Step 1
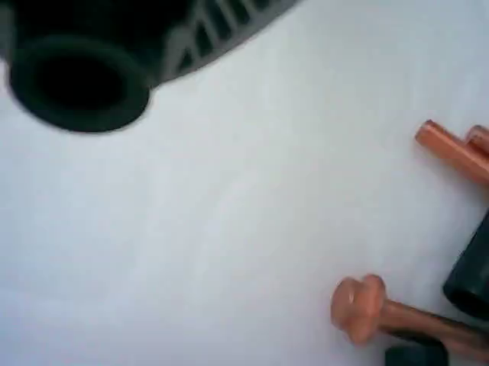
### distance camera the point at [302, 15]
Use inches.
8.5 in

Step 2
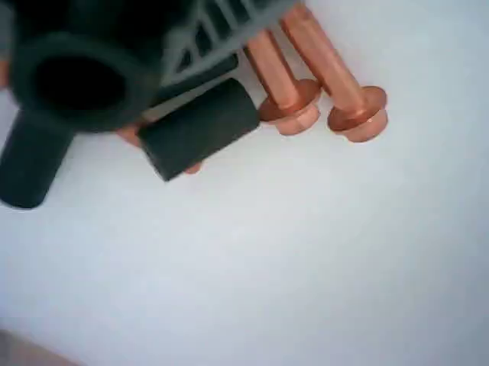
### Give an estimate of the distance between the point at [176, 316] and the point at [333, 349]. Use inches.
3.5 in

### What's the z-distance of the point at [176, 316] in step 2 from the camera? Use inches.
7.6 in

